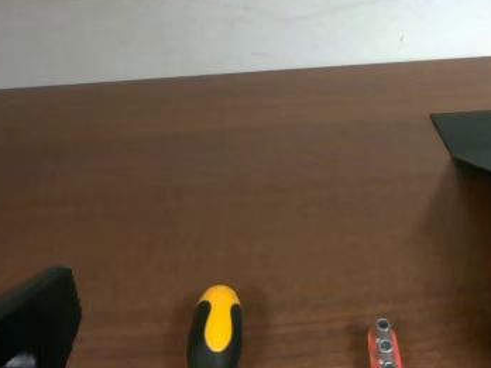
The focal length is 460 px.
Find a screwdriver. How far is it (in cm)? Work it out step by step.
Position in the image: (216, 330)
Edges: (191, 332), (241, 332)
Apparent span = 241 - 191 = 50 px
Physical span ≈ 2.7 cm
Distance from the camera = focal length × physical span / apparent span = 460 × 2.7 / 50 = 24.8 cm
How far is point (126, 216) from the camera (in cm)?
37.7
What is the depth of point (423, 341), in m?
0.267
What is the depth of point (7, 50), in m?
0.586
